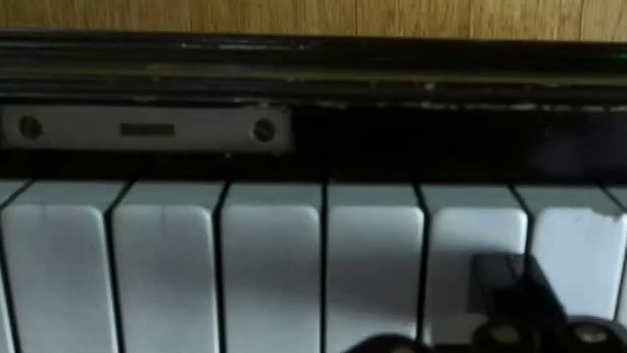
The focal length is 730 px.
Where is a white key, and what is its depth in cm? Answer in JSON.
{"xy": [164, 237], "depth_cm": 16.4}
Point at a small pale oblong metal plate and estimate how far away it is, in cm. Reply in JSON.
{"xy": [111, 128], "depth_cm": 17.4}
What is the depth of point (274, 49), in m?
0.21
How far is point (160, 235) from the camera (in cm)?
16.3
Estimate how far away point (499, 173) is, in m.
0.18
